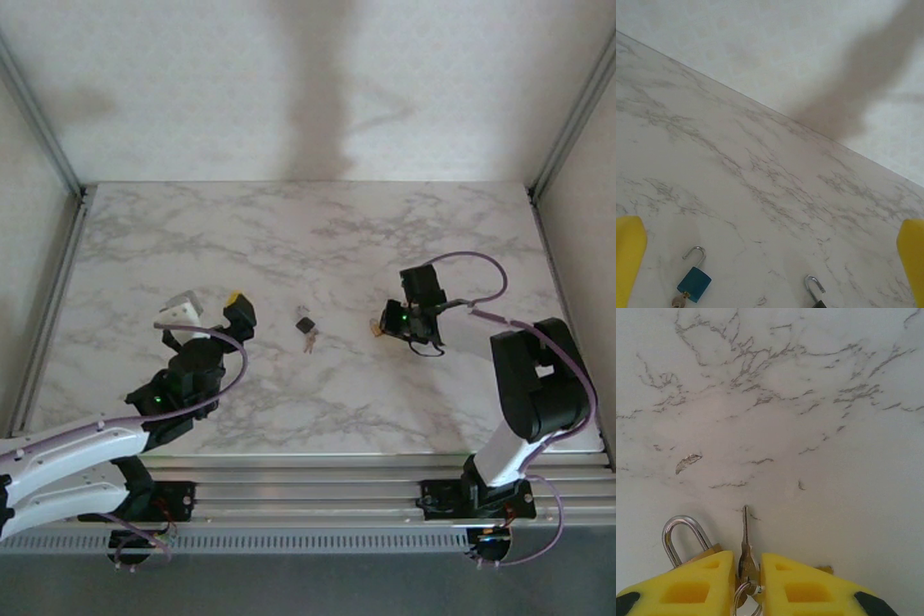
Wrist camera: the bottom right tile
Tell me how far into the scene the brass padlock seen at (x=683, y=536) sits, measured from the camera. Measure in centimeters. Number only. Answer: 11.4
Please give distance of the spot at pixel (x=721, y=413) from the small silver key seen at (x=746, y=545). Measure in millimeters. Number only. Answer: 53
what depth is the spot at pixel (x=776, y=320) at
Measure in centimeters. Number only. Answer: 10.0
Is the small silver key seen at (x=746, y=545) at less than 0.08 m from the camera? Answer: no
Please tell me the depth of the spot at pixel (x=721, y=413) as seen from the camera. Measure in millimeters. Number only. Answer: 107
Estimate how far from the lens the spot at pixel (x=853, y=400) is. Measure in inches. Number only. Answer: 3.7
